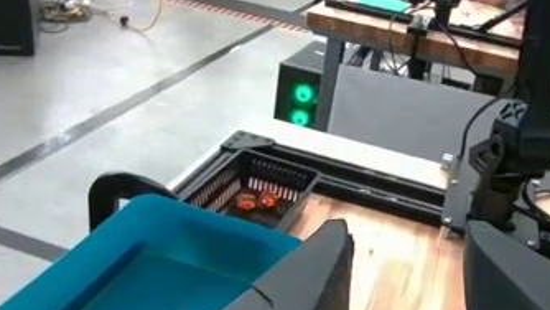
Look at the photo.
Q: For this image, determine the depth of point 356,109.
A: roughly 5.3 feet
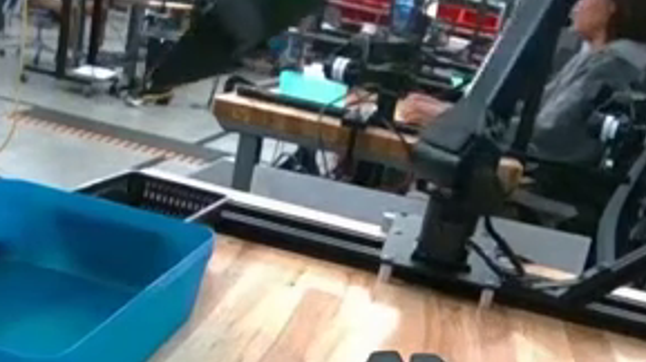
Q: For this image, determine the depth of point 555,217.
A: roughly 6.1 feet
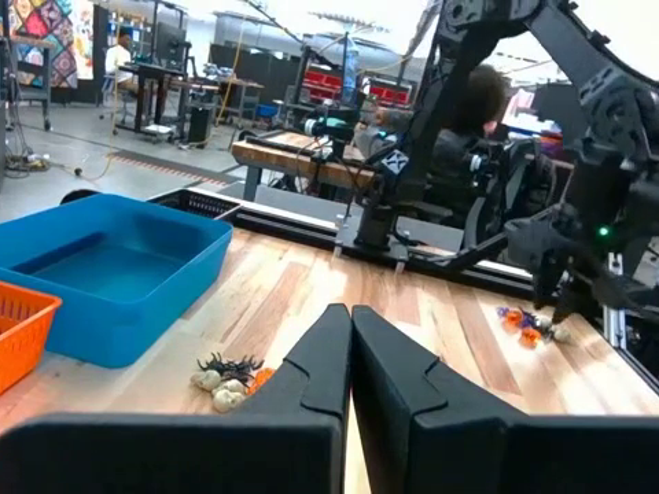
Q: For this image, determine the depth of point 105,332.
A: roughly 1.1 feet
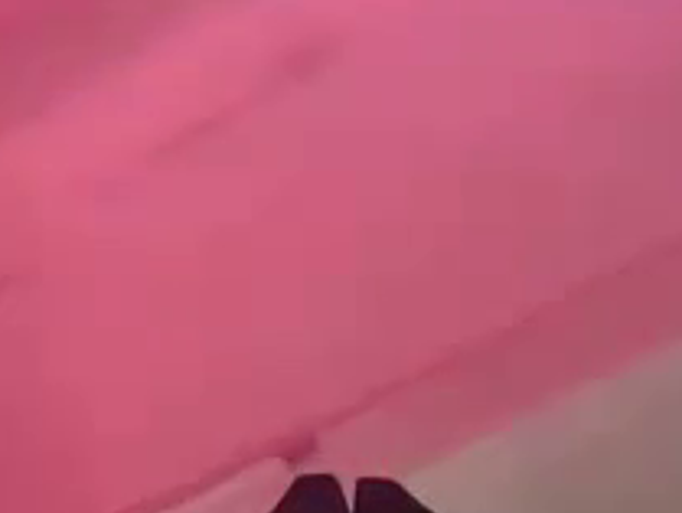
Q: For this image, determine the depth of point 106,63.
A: roughly 0.6 feet
